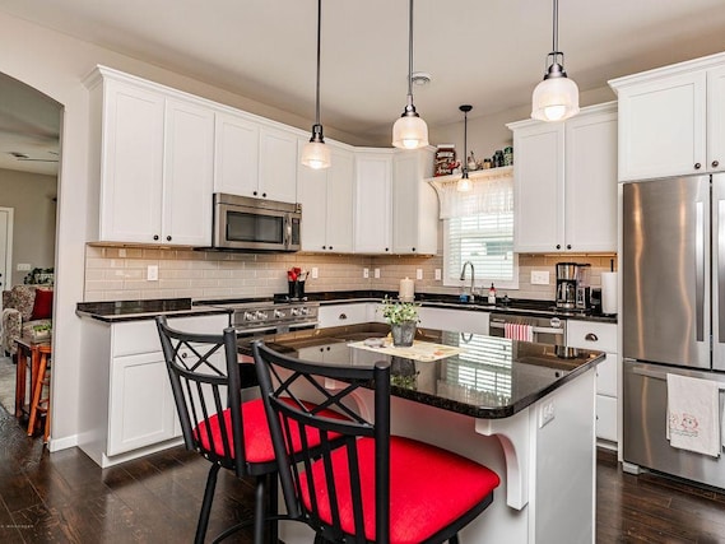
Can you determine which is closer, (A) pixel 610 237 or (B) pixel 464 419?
(B) pixel 464 419

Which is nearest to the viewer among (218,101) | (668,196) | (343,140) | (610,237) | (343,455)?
(343,455)

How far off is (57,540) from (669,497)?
3.11 meters

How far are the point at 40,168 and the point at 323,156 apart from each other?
7065 millimetres

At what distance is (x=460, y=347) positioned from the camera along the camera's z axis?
77.5 inches

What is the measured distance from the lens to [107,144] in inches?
116

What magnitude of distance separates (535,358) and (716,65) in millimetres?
2336

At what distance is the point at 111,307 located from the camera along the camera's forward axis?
3.18 meters

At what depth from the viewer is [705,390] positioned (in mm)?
2537

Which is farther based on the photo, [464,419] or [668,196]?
[668,196]

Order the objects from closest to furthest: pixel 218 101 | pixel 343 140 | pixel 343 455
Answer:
pixel 343 455 < pixel 218 101 < pixel 343 140

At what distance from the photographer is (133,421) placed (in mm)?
2823

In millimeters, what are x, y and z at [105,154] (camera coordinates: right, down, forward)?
(-1680, -765, 2942)

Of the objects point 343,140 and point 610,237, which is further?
point 343,140

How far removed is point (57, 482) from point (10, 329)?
4053 millimetres

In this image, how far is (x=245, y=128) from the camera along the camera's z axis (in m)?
3.70

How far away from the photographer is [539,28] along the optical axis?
2.88 metres

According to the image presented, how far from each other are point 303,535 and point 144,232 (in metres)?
2.26

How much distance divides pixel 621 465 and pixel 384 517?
2572mm

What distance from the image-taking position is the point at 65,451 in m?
2.99

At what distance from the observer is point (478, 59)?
10.9 ft

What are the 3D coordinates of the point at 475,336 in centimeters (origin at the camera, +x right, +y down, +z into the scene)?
(58, 33, 229)

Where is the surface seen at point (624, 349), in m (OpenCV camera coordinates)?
(1.72, 0.51, 2.92)
